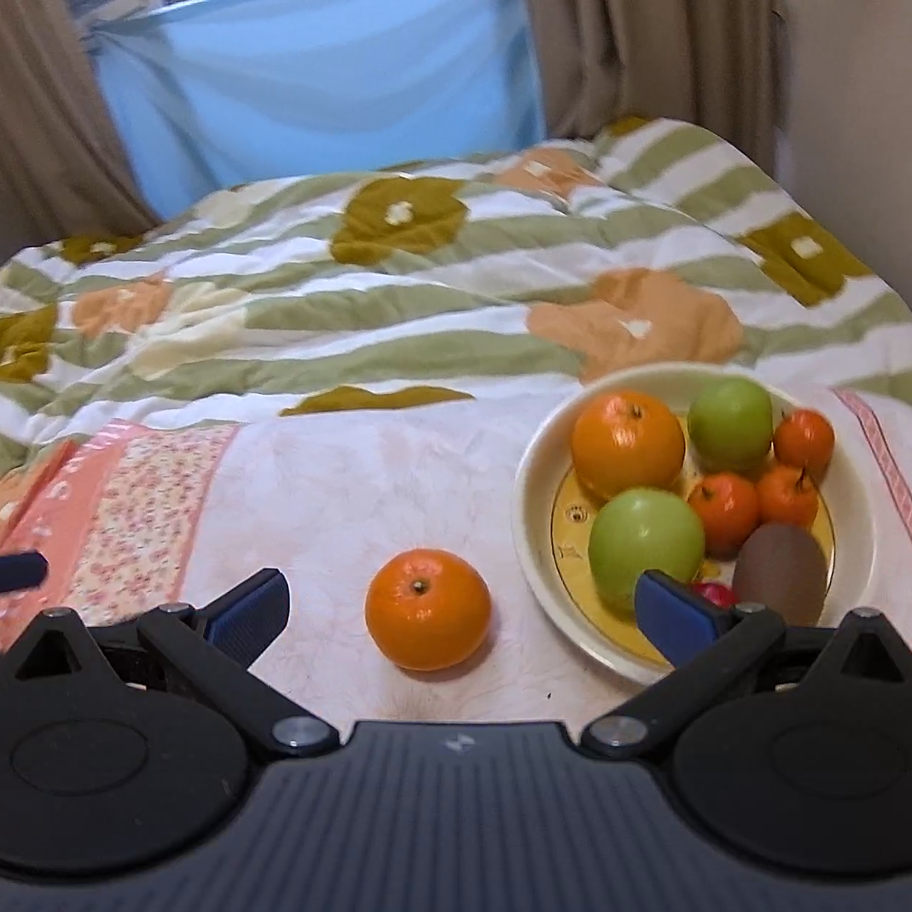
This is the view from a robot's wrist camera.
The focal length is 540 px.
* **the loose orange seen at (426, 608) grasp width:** 0.057 metres
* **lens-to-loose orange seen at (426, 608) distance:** 0.225 metres
